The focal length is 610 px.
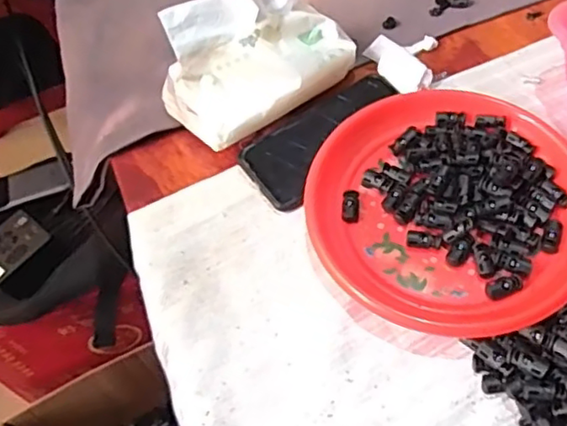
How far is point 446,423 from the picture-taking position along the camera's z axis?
40.5 cm

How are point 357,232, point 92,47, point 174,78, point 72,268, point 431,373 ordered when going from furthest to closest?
point 72,268
point 92,47
point 174,78
point 357,232
point 431,373

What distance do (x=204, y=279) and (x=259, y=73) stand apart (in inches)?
7.07

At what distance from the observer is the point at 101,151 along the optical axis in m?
0.589

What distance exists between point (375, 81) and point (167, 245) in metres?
0.241

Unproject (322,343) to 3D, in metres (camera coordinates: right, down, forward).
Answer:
(0.030, 0.092, 0.447)

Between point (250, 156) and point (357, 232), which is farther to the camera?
point (250, 156)

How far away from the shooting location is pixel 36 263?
73.3cm

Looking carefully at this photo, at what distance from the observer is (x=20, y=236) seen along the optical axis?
2.441 feet

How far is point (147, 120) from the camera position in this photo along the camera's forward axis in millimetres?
588

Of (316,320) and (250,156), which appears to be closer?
(316,320)

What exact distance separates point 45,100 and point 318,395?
59.3cm

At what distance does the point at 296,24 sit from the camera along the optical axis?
21.86 inches

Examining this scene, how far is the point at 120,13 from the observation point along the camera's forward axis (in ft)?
2.248

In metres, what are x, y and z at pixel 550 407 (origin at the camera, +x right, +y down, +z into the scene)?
(0.169, 0.123, 0.376)

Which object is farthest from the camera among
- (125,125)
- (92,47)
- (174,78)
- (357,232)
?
(92,47)

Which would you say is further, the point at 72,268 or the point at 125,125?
the point at 72,268

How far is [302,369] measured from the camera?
44.3cm

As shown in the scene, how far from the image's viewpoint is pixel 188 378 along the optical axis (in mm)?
455

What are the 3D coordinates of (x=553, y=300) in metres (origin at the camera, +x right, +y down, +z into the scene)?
(0.193, 0.063, 0.417)

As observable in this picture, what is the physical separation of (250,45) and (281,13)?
0.154 feet

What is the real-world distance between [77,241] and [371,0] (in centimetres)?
43.1

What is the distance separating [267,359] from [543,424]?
0.191m
